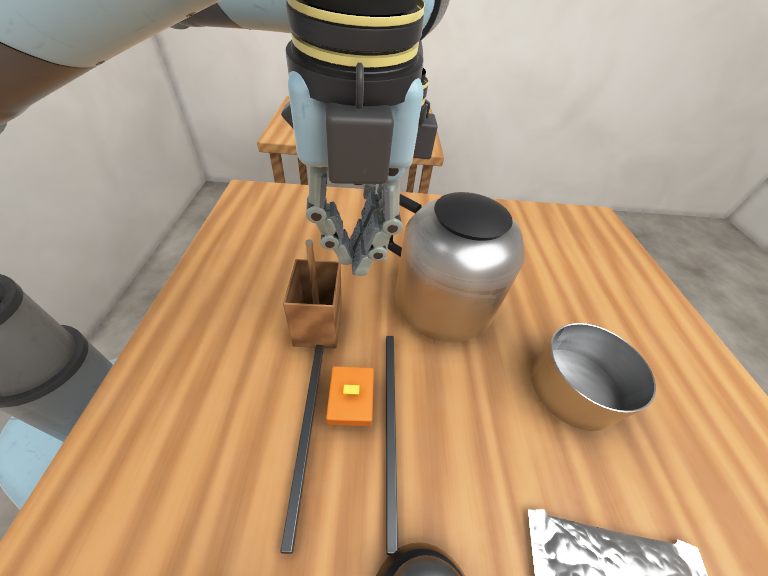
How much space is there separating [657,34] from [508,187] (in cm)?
92.2

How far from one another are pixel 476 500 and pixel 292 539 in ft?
0.658

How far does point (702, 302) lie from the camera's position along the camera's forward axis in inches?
65.56

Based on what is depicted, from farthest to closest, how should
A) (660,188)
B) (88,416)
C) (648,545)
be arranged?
(660,188) → (88,416) → (648,545)

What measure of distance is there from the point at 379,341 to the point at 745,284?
7.858 ft

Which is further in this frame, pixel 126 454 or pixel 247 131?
pixel 247 131

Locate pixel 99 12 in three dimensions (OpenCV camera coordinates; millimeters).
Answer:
(-104, -101, 118)

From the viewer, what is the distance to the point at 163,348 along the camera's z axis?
0.461 m

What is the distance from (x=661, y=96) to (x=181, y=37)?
243.5cm

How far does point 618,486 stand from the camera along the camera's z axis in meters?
0.386

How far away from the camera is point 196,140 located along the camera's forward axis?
188.0 centimetres

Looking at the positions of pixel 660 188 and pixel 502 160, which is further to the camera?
pixel 660 188

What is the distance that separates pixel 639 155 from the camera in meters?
1.936

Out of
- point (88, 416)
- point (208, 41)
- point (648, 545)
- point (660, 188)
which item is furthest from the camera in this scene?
point (660, 188)

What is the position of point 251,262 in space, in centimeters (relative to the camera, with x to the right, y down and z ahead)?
(-24.3, -4.7, 59.2)

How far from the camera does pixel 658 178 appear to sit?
2.044 m

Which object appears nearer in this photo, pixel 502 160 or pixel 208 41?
pixel 208 41

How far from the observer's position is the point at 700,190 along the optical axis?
2.105 meters

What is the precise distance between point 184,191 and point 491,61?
177.7 cm

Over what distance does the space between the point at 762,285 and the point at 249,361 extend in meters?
2.663

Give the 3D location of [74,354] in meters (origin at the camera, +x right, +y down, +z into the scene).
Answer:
(-0.584, 0.125, 0.608)

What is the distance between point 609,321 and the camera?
1.848 feet

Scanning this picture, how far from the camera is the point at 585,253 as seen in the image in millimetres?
689
